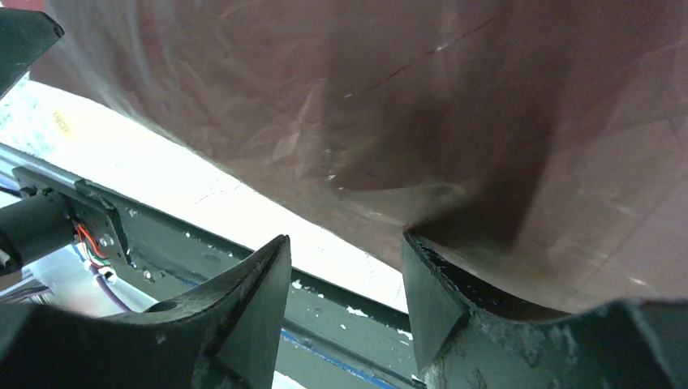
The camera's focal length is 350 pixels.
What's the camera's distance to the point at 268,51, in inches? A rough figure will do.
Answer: 6
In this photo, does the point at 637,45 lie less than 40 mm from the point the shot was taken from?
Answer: Nope.
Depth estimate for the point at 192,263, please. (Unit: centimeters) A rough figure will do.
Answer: 31
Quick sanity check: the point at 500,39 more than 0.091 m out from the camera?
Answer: Yep.
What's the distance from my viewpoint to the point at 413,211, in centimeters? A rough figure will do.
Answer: 16
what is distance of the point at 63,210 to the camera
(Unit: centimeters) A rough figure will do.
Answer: 37
